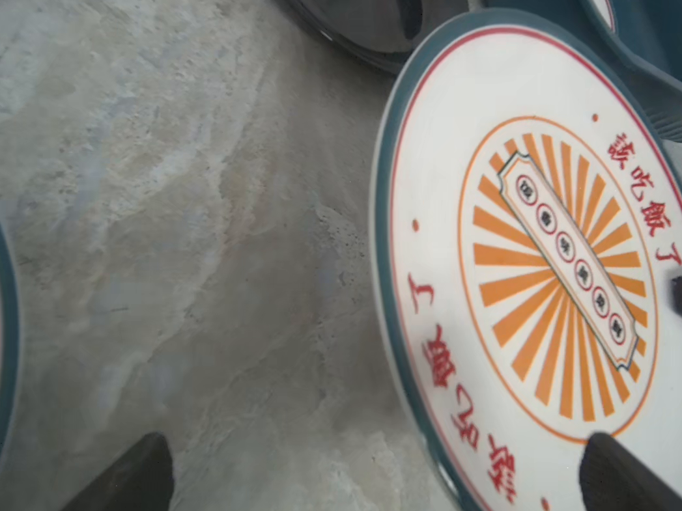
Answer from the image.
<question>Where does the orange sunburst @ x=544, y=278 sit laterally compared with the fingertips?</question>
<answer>2.2 in to the right.</answer>
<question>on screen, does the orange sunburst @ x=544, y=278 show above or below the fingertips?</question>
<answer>Above.</answer>
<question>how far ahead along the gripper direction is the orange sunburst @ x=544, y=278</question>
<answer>Approx. 2.5 in.</answer>
